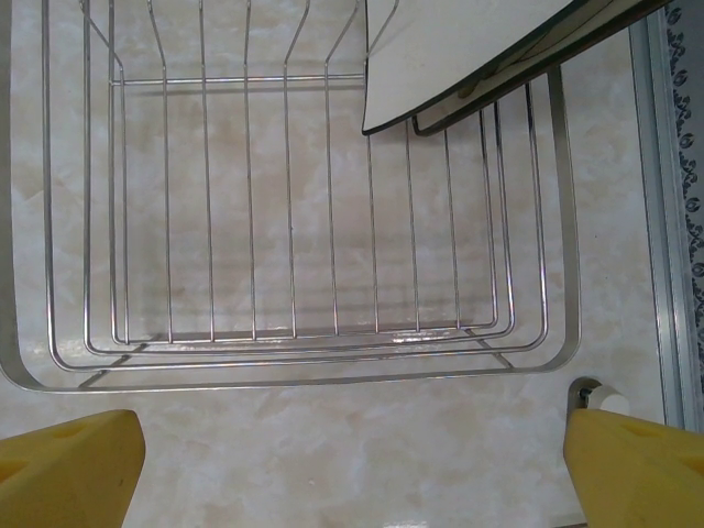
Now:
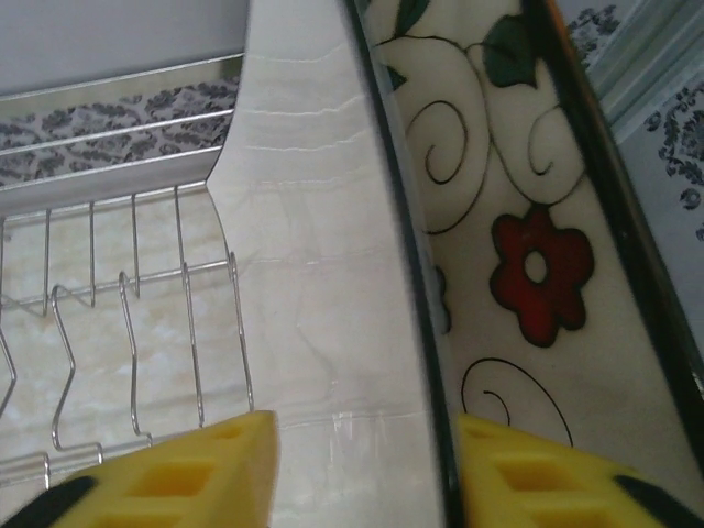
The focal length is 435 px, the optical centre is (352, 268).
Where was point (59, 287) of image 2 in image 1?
out of view
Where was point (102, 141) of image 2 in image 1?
out of view
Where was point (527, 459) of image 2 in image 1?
on the gripper
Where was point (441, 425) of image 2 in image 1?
on the gripper
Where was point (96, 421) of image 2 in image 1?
[229, 68]
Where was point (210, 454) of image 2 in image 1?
on the gripper
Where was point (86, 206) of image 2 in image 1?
out of view
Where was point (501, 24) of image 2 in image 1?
out of view
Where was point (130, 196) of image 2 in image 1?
out of view
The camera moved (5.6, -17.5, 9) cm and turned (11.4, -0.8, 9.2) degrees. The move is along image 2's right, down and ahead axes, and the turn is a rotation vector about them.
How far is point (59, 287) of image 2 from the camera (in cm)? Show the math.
In image 1: out of view, so can't triangulate
Depth ≈ 30.7 cm
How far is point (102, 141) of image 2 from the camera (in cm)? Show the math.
In image 1: out of view, so can't triangulate
Depth ≈ 26.7 cm
